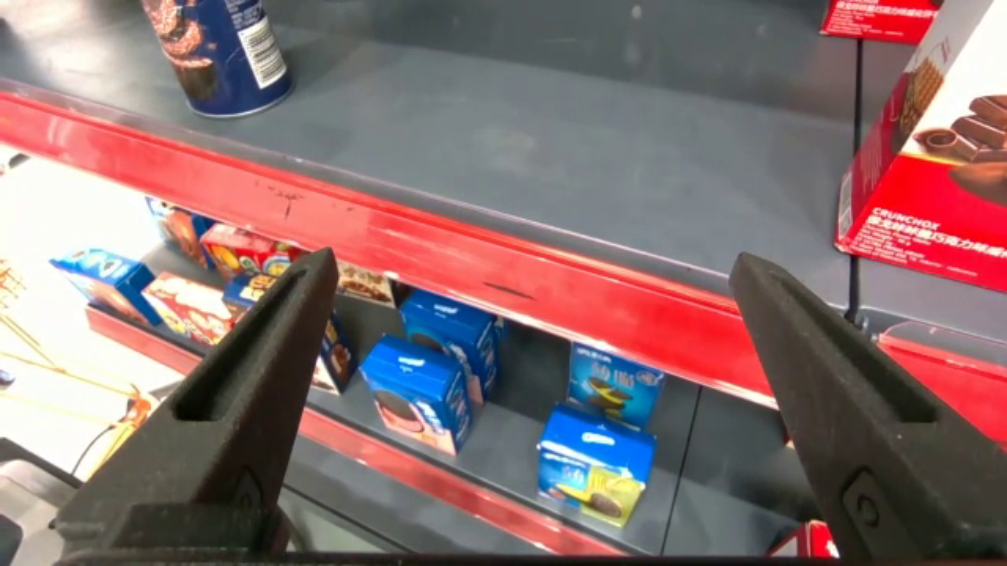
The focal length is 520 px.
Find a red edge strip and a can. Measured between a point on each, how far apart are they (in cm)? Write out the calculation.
Red edge strip: pixel (411, 470), depth ≈ 64.3 cm
Can: pixel (214, 32), depth ≈ 28.6 cm
Gap in the image plane ≈ 38.0 cm
Depth gap = 64.3 - 28.6 = 35.7 cm
Straight-line distance = √(gap in the image plane² + depth gap²) = √(38.0² + 35.7²) = 52.1 cm
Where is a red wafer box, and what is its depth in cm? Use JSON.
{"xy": [897, 22], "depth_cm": 32.5}
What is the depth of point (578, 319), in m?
0.250
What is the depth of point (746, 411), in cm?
62.2
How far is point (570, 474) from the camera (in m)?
0.501
